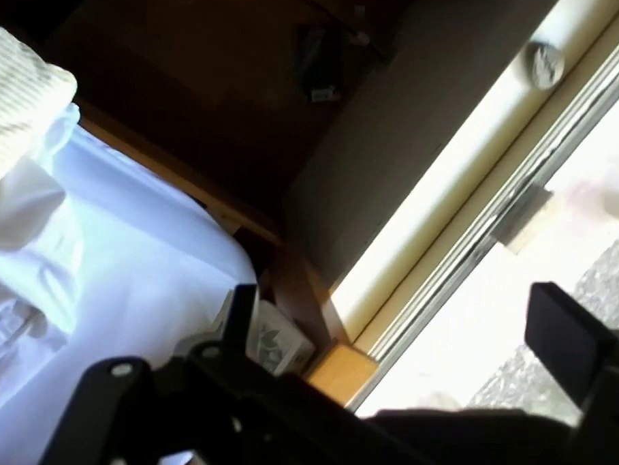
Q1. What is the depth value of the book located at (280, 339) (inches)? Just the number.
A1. 23.5

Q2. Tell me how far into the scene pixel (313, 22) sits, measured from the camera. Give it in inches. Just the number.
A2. 52.7

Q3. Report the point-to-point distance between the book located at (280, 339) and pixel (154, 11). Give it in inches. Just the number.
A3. 40.1

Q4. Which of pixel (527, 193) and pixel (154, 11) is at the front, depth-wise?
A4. pixel (527, 193)

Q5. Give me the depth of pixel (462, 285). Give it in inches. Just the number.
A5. 32.0

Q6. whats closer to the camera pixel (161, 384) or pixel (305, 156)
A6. pixel (161, 384)

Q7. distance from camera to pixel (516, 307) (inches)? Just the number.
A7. 29.3

